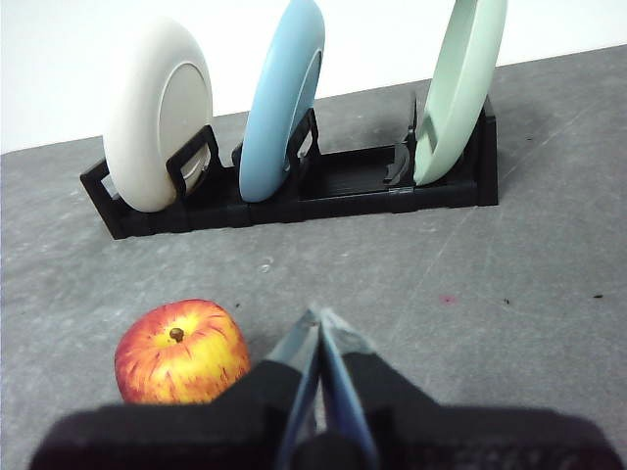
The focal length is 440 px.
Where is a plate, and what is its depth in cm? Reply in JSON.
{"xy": [162, 100], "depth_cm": 40.1}
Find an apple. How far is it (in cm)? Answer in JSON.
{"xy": [183, 352], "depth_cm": 22.4}
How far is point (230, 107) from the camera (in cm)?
81.6
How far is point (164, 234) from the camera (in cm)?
47.8
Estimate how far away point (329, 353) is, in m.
0.103
